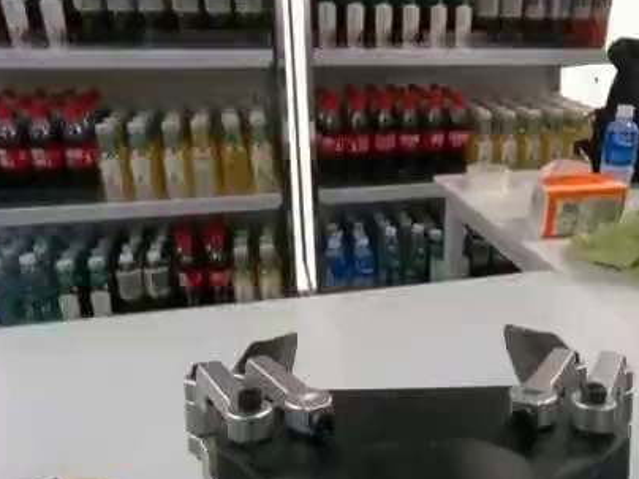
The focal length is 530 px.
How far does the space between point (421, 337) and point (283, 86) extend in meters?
0.775

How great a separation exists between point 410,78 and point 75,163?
998 mm

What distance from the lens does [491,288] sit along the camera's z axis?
68.1 cm

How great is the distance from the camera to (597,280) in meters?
0.685

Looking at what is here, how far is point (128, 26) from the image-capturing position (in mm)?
1300

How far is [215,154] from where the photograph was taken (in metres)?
1.386

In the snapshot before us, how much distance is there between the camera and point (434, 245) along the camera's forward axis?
1.500 metres

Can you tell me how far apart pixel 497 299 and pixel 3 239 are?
1.424 meters

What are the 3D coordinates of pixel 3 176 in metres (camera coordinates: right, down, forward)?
(-0.741, -0.151, 1.346)

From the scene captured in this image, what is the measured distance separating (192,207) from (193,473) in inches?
40.08

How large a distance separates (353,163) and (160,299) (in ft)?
2.070

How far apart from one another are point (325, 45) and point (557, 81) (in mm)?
928

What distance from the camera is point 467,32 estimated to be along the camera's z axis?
1363mm

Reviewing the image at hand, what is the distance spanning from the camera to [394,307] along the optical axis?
64.8cm

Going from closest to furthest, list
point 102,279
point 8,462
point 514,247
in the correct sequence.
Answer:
1. point 8,462
2. point 514,247
3. point 102,279

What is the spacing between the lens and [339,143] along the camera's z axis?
54.87 inches

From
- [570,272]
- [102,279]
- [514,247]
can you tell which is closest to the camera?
[570,272]

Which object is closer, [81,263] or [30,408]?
[30,408]

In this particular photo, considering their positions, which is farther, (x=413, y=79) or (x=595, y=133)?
(x=413, y=79)

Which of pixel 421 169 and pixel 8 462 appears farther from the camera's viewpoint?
pixel 421 169

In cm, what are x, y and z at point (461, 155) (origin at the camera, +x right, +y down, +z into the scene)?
(40.6, -23.9, 145.4)

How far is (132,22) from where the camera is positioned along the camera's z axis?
130.0 centimetres

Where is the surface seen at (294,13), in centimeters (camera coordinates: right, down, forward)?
(-5.0, -49.1, 114.5)
